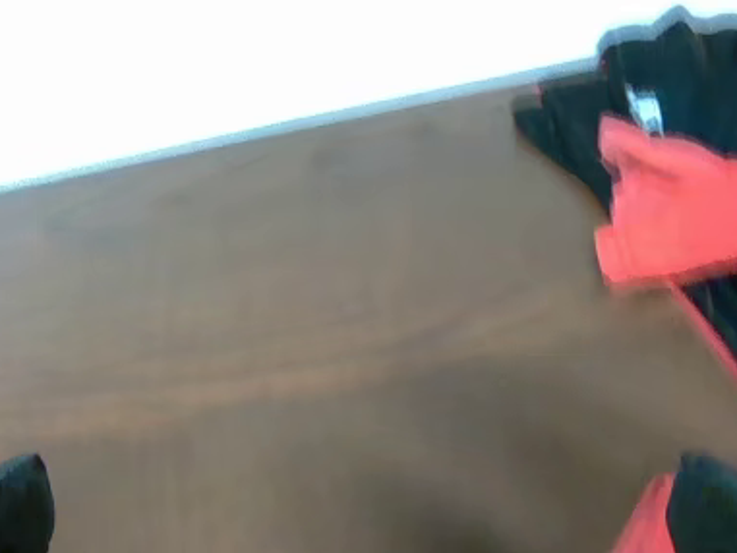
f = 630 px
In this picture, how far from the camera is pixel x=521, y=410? Estimated at 12.4 inches.
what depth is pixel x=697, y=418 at It's 11.7 inches away.
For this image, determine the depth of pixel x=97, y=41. Around 21.3 inches.
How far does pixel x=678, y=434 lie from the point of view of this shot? Maybe 11.5 inches.
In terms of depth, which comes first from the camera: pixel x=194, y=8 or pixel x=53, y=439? That would be pixel x=53, y=439.
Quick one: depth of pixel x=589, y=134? Approximately 18.0 inches.
